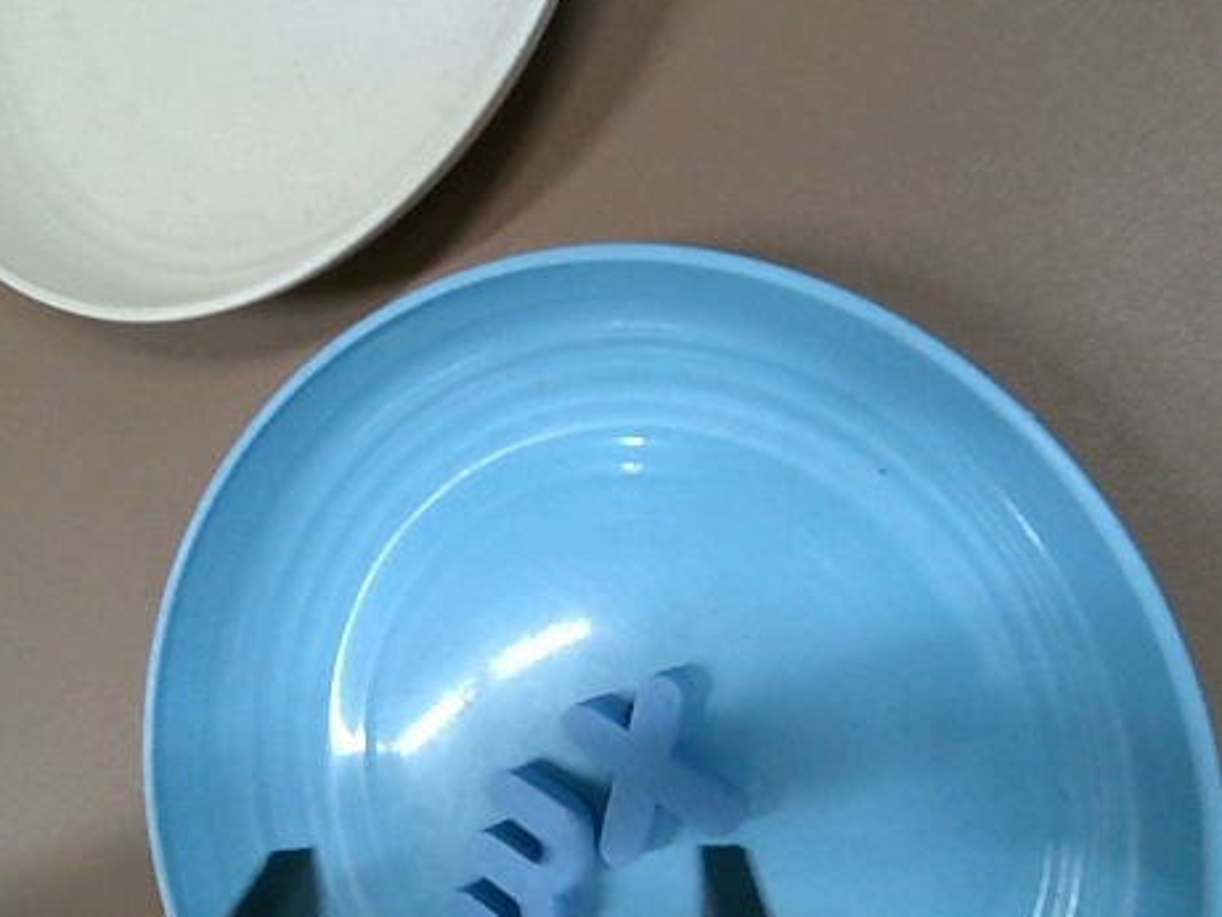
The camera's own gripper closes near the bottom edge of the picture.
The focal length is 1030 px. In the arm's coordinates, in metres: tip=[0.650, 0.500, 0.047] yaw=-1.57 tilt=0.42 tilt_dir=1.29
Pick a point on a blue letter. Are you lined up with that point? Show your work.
Blue letter: at (531, 870)
Going straight down, the gripper lands at: (584, 830)
Gap right in the picture ≈ -0.011 m
Gap up in the picture ≈ -0.009 m
Picture right, in the arm's axes = (cos(yaw), sin(yaw)) = (cos(-1.57), sin(-1.57)) = (0.001, -1.000)
Picture up, in the arm's axes = (-sin(yaw), cos(yaw)) = (1.000, 0.001)
Move = gap right × picture right + gap up × picture up = -0.011 × (0.001, -1.000) + (-0.009) × (1.000, 0.001) = (-0.009, 0.011) m
Goal = tip + move = (0.650, 0.500) + (-0.009, 0.011) = (0.641, 0.511) m
Length of the move = √((-0.009)² + 0.011²) = 0.014 m
Lined up (within 0.02 m)? 0.014 < 0.02, so yes
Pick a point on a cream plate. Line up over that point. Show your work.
Cream plate: at (200, 64)
Going straight down, the gripper lands at: (584, 830)
Gap right in the picture ≈ -0.091 m
Gap up in the picture ≈ 0.163 m
Picture right, in the arm's axes = (cos(yaw), sin(yaw)) = (cos(-1.57), sin(-1.57)) = (0.001, -1.000)
Picture up, in the arm's axes = (-sin(yaw), cos(yaw)) = (1.000, 0.001)
Move = gap right × picture right + gap up × picture up = -0.091 × (0.001, -1.000) + 0.163 × (1.000, 0.001) = (0.163, 0.091) m
Goal = tip + move = (0.650, 0.500) + (0.163, 0.091) = (0.813, 0.591) m
Length of the move = √(0.163² + 0.091²) = 0.187 m
Lined up already (within 0.02 m)? 0.187 ≥ 0.02, so no
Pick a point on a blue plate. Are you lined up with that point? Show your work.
Blue plate: at (891, 539)
Going straight down, the gripper lands at: (584, 830)
Gap right in the picture ≈ 0.056 m
Gap up in the picture ≈ 0.055 m
Picture right, in the arm's axes = (cos(yaw), sin(yaw)) = (cos(-1.57), sin(-1.57)) = (0.001, -1.000)
Picture up, in the arm's axes = (-sin(yaw), cos(yaw)) = (1.000, 0.001)
Move = gap right × picture right + gap up × picture up = 0.056 × (0.001, -1.000) + 0.055 × (1.000, 0.001) = (0.055, -0.056) m
Goal = tip + move = (0.650, 0.500) + (0.055, -0.056) = (0.705, 0.444) m
Length of the move = √(0.055² + (-0.056)²) = 0.078 m
Lined up (within 0.02 m)? 0.078 ≥ 0.02, so no
